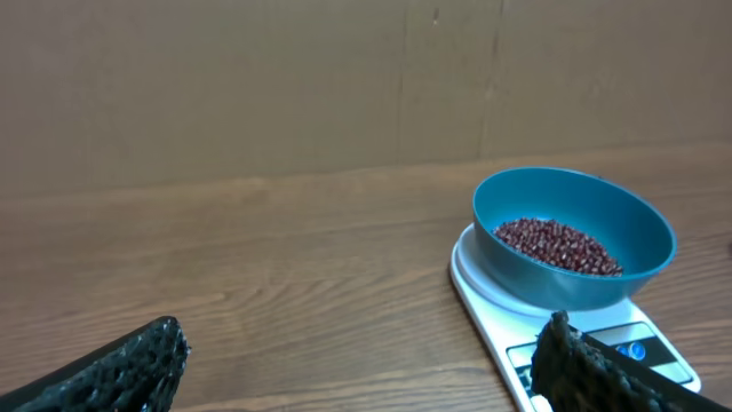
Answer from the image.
[INFO] forward distance from fingertips along the gripper's pointing direction to the blue bowl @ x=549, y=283: 16.6 cm
[INFO] fingertip-to-white scale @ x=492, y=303 lateral offset: right by 11.8 cm
[INFO] sideways move to the blue bowl: right by 14.4 cm
